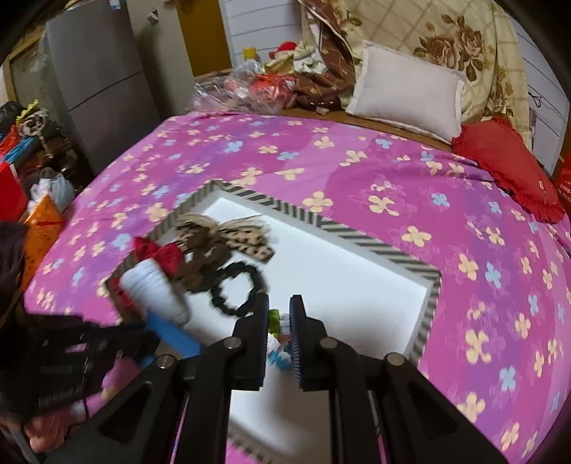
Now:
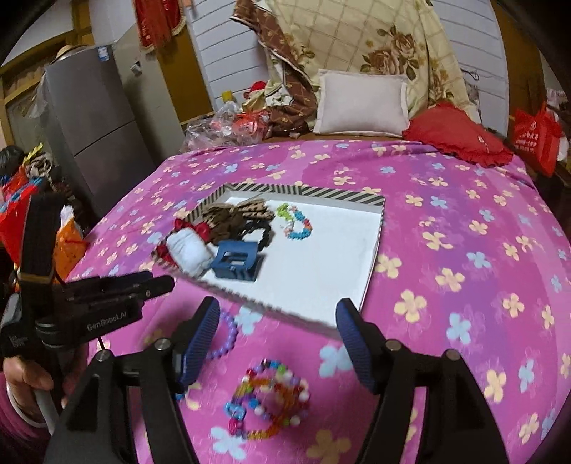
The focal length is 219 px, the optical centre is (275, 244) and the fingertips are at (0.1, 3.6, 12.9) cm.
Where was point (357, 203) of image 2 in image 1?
[399, 266]
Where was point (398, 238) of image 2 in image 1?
[438, 336]
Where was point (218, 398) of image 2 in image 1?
out of view
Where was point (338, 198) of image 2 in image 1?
[373, 250]
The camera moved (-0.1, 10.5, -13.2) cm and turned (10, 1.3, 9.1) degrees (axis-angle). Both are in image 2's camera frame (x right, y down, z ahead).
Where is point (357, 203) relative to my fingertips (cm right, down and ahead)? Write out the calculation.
In image 1: (399, 266)
Lens distortion: large, but it mostly cancels out here
Corrected for the turn = (399, 266) rotated by (-10, -1.3, -9.1) degrees = (401, 285)
Shift in y = 285 − 203 = 82 px
Pixels from centre = 285 − 244 = 41 px
Depth = (focal length × move down − pixels from centre × move ahead) / shift = (219 × 10.5 − 41 × (-13.2)) / 82 = (2299.5 − (-541.2)) / 82 = 2840.7 / 82 = 34.6 cm
Right of the camera ≈ 13.9 cm
Down from the camera ≈ -6.9 cm
Offset = (right, down, depth) − fingertips = (13.9, -6.9, 34.6) − (0.1, 3.6, 12.9) = (13.8, -10.5, 21.7) cm
Between the fingers? no
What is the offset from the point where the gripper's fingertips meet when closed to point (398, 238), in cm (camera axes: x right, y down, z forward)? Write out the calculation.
In image 1: (438, 336)
Lens distortion: too large to triangulate
Depth ≈ 28.3 cm
Right of the camera ≈ 17.9 cm
Down from the camera ≈ -0.8 cm
Offset = (right, down, depth) − fingertips = (17.9, -0.8, 28.3) − (0.1, 3.6, 12.9) = (17.8, -4.4, 15.4) cm
Between the fingers? no
